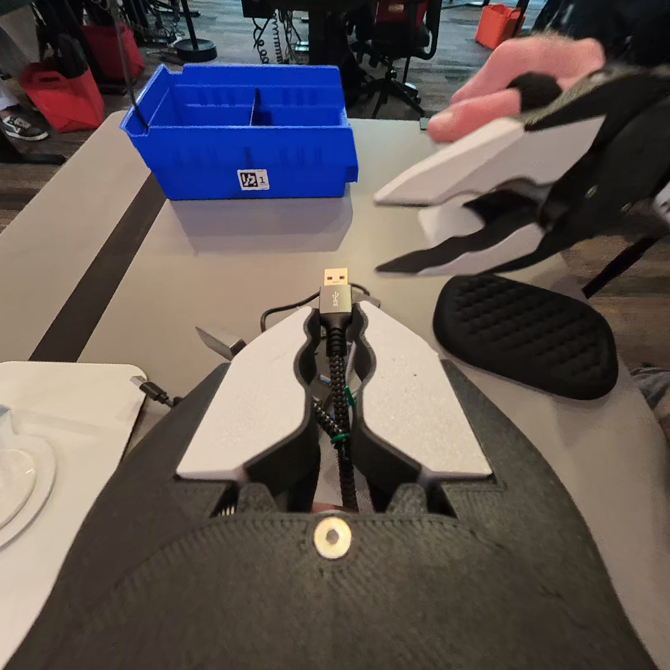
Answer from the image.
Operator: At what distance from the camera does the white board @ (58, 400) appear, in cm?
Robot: About 27.2 cm
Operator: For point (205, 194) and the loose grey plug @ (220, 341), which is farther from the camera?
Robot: Point (205, 194)
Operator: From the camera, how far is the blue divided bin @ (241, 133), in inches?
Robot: About 14.3 in
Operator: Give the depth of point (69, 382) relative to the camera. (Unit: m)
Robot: About 0.282 m
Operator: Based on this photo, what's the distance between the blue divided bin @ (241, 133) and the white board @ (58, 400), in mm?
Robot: About 350 mm
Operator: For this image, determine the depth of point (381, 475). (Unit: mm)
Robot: About 71 mm
